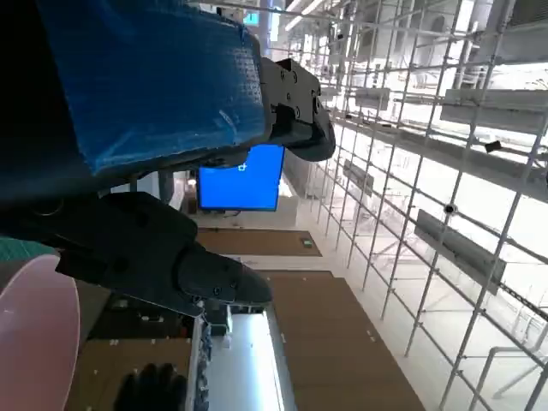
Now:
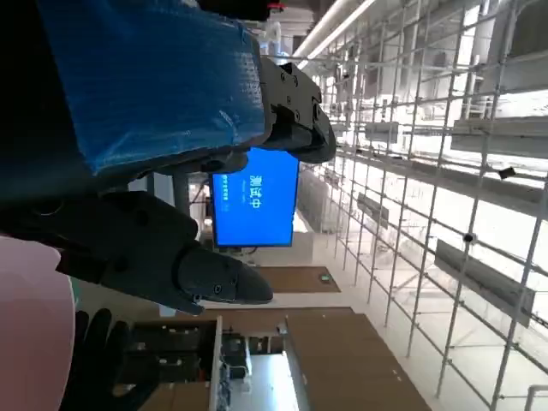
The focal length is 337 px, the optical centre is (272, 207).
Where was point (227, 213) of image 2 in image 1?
[212, 176]
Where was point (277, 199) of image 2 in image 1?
[264, 164]
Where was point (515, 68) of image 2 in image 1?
[513, 37]
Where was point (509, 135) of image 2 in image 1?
[499, 108]
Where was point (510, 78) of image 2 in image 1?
[507, 48]
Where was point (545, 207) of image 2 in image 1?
[526, 182]
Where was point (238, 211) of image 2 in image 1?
[223, 175]
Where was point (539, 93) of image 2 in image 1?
[533, 66]
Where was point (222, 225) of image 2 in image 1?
[206, 187]
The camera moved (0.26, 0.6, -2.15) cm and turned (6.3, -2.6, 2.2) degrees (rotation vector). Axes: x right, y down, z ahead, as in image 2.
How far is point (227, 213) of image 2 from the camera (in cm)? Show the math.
Same point in image 1: (212, 176)
Lens distortion: small
With the camera's turn undone = (212, 176) rotated by (-6.3, 2.6, -2.2) degrees = (227, 215)
Parallax in y = 215 - 213 = 2 px, too small to triangulate
Estimated depth ≈ 147.5 cm
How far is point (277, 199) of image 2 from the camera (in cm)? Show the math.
Same point in image 1: (264, 164)
Lens distortion: small
With the camera's turn undone = (264, 164) rotated by (-6.3, 2.6, -2.2) degrees = (278, 201)
Parallax in y = 201 - 199 = 2 px, too small to triangulate
Estimated depth ≈ 145.9 cm
